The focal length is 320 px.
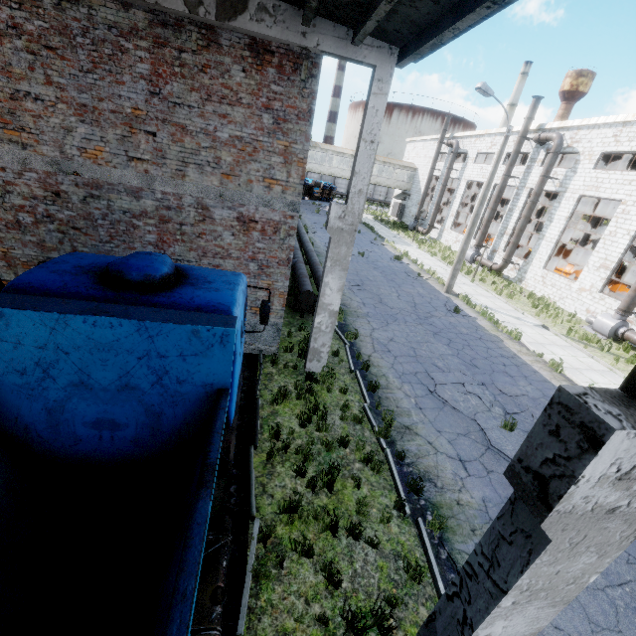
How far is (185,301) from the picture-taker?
4223 millimetres

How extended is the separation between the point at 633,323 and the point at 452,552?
1916 centimetres

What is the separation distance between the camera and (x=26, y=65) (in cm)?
628

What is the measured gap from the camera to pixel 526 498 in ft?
5.64

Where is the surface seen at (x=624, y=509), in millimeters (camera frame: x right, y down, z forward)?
(1603, 1000, 1663)

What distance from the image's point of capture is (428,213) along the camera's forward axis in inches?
1567

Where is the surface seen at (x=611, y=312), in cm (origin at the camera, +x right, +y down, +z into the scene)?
(1692, -32, 1833)

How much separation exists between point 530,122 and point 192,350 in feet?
102

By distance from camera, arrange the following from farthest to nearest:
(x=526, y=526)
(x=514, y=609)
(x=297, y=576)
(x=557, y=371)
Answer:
(x=557, y=371) → (x=297, y=576) → (x=514, y=609) → (x=526, y=526)

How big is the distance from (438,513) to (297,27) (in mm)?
9693

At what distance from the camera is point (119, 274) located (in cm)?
418

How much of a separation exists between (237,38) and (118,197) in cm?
432

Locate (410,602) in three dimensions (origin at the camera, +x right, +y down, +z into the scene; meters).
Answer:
(1.41, 4.32, 4.82)

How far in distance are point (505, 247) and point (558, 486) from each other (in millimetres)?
30136

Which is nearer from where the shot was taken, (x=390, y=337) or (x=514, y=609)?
(x=514, y=609)

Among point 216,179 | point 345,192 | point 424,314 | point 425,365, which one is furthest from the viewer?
point 345,192

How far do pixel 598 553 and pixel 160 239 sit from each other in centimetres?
905

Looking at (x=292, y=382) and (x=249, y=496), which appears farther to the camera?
(x=292, y=382)

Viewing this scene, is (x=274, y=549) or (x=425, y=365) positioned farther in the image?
(x=425, y=365)

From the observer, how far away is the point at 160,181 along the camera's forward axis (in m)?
7.50

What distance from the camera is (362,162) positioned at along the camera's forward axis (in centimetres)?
719

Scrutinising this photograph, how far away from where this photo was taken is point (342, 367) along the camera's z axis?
10.2 meters

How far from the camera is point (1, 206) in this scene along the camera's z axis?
24.0ft
